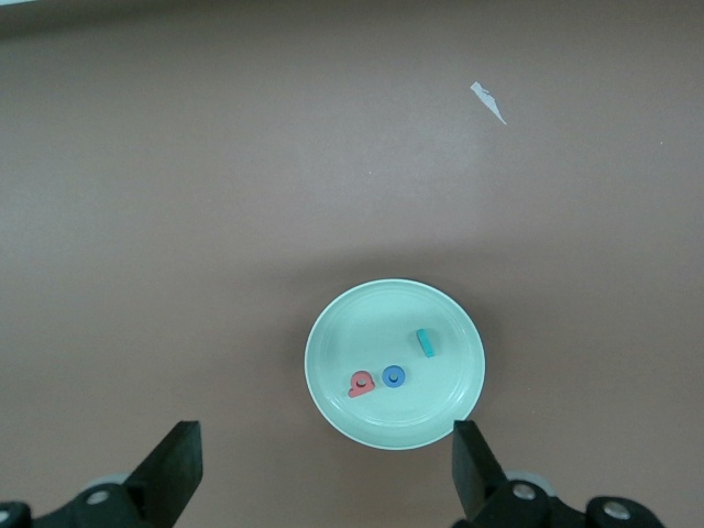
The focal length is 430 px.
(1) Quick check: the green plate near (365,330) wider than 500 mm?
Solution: nope
